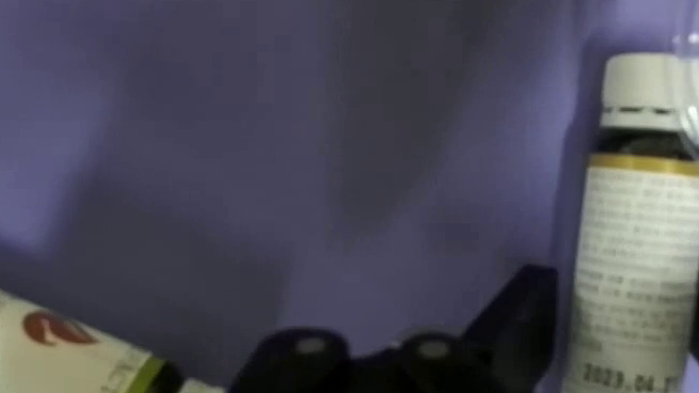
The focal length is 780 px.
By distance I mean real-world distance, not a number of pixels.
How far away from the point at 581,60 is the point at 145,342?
4.15 inches

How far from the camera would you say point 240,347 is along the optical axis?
6.45 inches

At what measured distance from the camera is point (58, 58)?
161 mm

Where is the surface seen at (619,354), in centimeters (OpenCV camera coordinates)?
(5.0, 3.0, 14.0)

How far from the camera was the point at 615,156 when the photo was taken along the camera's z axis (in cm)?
14.3

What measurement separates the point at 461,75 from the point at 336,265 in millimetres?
47

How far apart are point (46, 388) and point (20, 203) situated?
39 mm

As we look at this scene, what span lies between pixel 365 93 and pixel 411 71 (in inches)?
0.41

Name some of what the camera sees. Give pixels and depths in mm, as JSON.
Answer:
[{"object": "white-labelled bottle", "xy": [634, 299], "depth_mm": 139}]

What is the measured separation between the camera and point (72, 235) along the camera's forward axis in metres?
0.163

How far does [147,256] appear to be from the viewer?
0.536ft

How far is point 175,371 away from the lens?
15.2cm

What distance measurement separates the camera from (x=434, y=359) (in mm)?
117

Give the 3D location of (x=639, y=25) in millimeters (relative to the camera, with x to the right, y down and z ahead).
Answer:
(61, -37, 159)

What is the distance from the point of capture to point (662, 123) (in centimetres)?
13.9

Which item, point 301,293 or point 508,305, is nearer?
point 508,305
